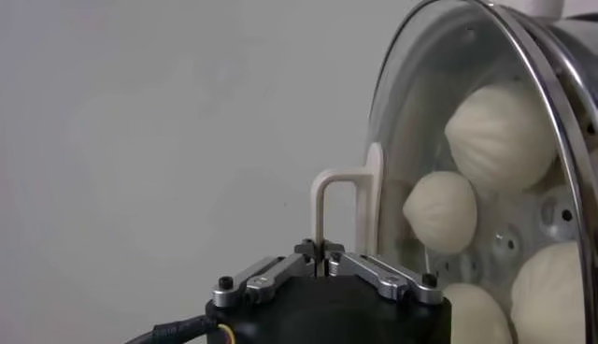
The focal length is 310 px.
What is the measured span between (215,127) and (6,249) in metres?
0.458

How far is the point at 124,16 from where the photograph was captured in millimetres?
500

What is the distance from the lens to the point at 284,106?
52.7 centimetres

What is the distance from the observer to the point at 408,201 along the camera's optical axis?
0.302 m

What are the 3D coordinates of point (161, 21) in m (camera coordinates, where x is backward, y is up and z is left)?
(-0.502, 0.253, 0.232)

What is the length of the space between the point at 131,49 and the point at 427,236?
0.533m

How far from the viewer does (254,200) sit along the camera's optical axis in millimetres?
557

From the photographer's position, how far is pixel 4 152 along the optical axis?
536 millimetres

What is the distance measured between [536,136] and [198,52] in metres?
0.488

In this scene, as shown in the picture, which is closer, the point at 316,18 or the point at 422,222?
the point at 422,222

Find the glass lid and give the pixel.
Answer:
(523, 55)

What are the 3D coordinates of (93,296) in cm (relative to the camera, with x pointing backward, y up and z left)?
(-58.7, -23.5, 40.3)

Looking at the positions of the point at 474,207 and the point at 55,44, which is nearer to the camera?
the point at 474,207

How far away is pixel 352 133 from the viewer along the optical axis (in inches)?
21.14

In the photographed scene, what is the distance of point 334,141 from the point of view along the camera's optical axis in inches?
21.23

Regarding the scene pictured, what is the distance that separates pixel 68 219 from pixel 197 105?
32.3cm

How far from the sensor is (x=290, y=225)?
1.859ft

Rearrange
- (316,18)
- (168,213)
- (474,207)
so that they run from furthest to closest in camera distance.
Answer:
(168,213) > (316,18) > (474,207)
